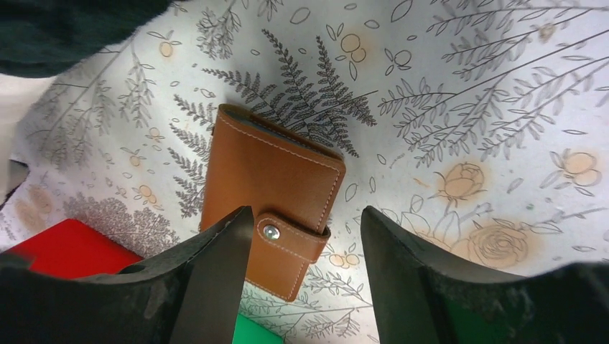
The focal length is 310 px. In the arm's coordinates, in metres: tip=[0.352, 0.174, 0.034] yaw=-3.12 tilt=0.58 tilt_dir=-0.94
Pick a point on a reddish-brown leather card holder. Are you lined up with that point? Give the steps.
Reddish-brown leather card holder: at (276, 172)
Spot straight below the gripper: (314, 202)
Offset right in the image ≈ -0.021 m
Offset up in the image ≈ 0.014 m
Image right, in the arm's axes = (cos(yaw), sin(yaw)) = (cos(-3.12), sin(-3.12)) = (-1.000, -0.022)
Image up, in the arm's axes = (-sin(yaw), cos(yaw)) = (0.022, -1.000)
Move = offset right × image right + offset up × image up = -0.021 × (-1.000, -0.022) + 0.014 × (0.022, -1.000) = (0.021, -0.014) m
New position = tip + move = (0.352, 0.174) + (0.021, -0.014) = (0.373, 0.160) m
Length of the move = √(0.021² + (-0.014)²) = 0.025 m
Lined up (within 0.02 m)? 0.025 ≥ 0.02, so no
